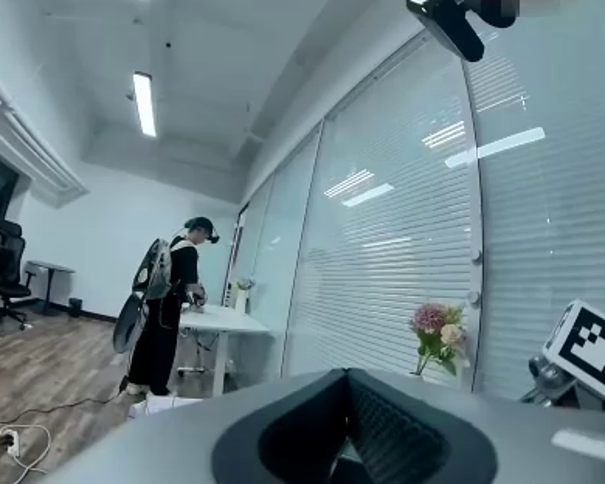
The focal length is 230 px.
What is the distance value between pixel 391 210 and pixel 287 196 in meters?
1.374

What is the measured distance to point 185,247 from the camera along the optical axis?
179.0cm

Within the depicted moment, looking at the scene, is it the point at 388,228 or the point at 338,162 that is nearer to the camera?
the point at 388,228

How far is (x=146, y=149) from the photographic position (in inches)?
160.29

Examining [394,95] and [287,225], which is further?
[287,225]

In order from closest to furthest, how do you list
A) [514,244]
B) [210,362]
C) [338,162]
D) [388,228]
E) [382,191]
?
[514,244], [388,228], [382,191], [338,162], [210,362]

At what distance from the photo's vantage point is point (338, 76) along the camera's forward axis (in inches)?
69.09

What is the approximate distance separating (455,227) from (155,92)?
14.204 ft

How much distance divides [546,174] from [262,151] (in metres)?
4.121

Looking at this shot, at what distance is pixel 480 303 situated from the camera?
0.432 meters

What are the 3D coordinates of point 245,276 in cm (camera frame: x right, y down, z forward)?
(-68.0, 41.0, 280.0)

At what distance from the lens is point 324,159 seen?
60.76 inches

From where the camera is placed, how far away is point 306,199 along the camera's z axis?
5.386 feet

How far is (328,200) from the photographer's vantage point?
1330 mm

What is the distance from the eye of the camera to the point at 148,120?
2853mm

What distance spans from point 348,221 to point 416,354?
0.671 m

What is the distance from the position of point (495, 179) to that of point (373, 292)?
54.1 centimetres

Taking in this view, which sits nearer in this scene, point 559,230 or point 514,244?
point 559,230

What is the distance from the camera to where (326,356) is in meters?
0.957

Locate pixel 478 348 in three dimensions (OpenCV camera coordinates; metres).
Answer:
(0.398, 0.246, 0.410)

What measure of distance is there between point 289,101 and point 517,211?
3460 mm

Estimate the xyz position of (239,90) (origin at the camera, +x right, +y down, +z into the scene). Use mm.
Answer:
(-933, -2100, 3022)

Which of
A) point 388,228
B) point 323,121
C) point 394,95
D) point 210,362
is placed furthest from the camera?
point 210,362
